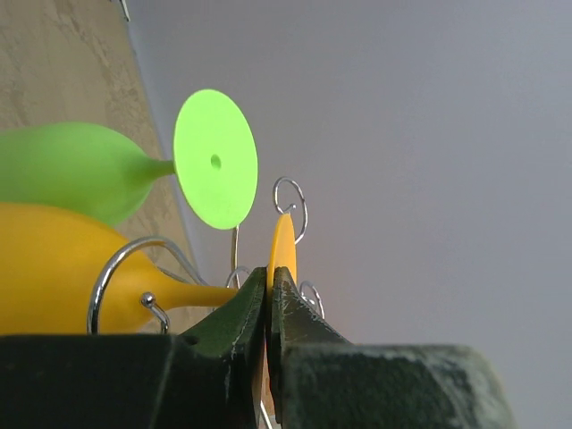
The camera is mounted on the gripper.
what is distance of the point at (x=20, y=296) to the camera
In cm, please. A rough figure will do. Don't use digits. thirteen centimetres
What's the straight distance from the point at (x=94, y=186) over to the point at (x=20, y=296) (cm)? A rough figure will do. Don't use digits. nine centimetres
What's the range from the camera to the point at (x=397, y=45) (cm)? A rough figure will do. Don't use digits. fifty-five centimetres
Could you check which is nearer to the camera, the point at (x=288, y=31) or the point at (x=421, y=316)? the point at (x=288, y=31)
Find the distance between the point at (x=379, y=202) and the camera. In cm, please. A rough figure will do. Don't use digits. sixty-three centimetres
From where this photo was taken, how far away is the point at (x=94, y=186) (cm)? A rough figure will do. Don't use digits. twenty centimetres
